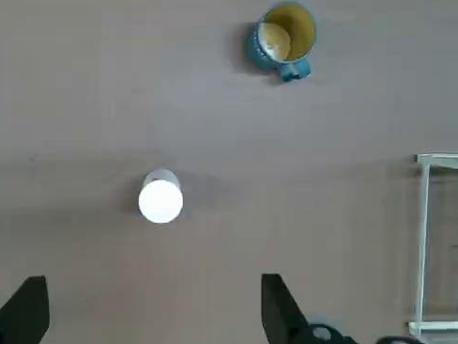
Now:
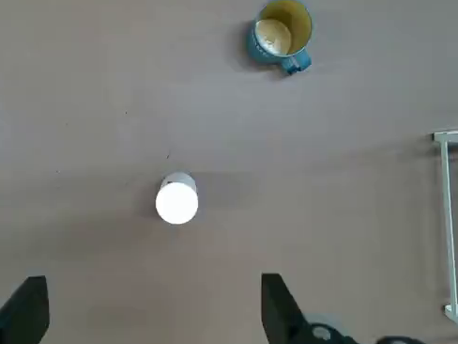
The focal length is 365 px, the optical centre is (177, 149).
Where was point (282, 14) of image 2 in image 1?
[285, 19]
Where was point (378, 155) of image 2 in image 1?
[363, 171]
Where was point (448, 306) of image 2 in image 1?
[411, 324]
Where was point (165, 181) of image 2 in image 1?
[150, 178]
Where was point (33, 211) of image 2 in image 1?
[7, 195]
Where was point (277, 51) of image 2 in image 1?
[276, 56]
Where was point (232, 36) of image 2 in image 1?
[232, 36]
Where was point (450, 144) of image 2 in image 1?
[432, 167]
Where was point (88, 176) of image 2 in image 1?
[69, 164]
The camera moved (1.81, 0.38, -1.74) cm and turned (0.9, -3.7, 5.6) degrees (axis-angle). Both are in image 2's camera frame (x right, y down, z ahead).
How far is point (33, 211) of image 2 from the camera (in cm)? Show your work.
In image 1: (7, 195)
Lens distortion: small
Without the rotation = (7, 195) rotated by (-0.9, 3.7, -5.6) degrees = (40, 214)
Shift in x = 40 - 33 = 7 px, too small to triangulate
Depth by eye ~ 61.5 cm
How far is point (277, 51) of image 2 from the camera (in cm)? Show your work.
In image 1: (276, 56)
Lens distortion: small
Without the rotation = (276, 56) rotated by (-0.9, 3.7, -5.6) degrees = (292, 50)
Shift in x = 292 - 277 = 15 px
Pixels from centre = 292 - 177 = 115 px
Depth = (focal length * move right - pixels from centre * move ahead) / shift = (365 * 1.81 - 115 * (-1.74)) / 15 = (660.65 - (-200.1)) / 15 = 860.75 / 15 = 57.4 cm
